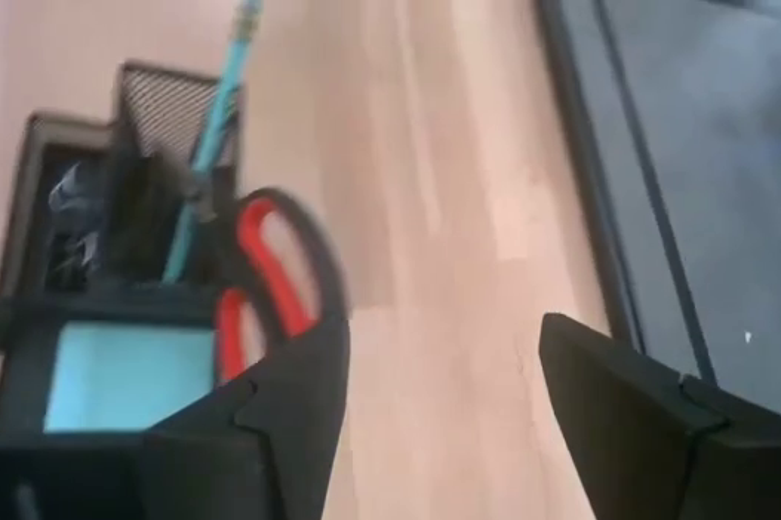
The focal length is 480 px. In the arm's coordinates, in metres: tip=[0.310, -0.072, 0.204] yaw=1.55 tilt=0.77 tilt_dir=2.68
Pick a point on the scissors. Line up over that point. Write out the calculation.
Scissors: at (230, 217)
Where the gripper would land: (283, 400)
Offset right in the picture ≈ -0.046 m
Offset up in the picture ≈ 0.064 m
Picture right, in the arm's axes = (cos(yaw), sin(yaw)) = (cos(1.55), sin(1.55)) = (0.021, 1.000)
Picture up, in the arm's axes = (-sin(yaw), cos(yaw)) = (-1.000, 0.021)
Move = offset right · picture right + offset up · picture up = -0.046 · (0.021, 1.000) + 0.064 · (-1.000, 0.021) = (-0.065, -0.045) m
Target = tip + move = (0.310, -0.072) + (-0.065, -0.045) = (0.245, -0.117) m
Length of the move = √((-0.065)² + (-0.045)²) = 0.079 m
Lined up to begin with (within 0.02 m)? 0.079 ≥ 0.02, so no
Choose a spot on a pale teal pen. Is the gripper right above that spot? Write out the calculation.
Pale teal pen: at (217, 120)
Where the gripper would land: (283, 400)
Offset right in the picture ≈ -0.057 m
Offset up in the picture ≈ 0.119 m
Picture right, in the arm's axes = (cos(yaw), sin(yaw)) = (cos(1.55), sin(1.55)) = (0.021, 1.000)
Picture up, in the arm's axes = (-sin(yaw), cos(yaw)) = (-1.000, 0.021)
Move = offset right · picture right + offset up · picture up = -0.057 · (0.021, 1.000) + 0.119 · (-1.000, 0.021) = (-0.120, -0.055) m
Target = tip + move = (0.310, -0.072) + (-0.120, -0.055) = (0.190, -0.127) m
Length of the move = √((-0.120)² + (-0.055)²) = 0.132 m
Lined up (within 0.02 m)? 0.132 ≥ 0.02, so no
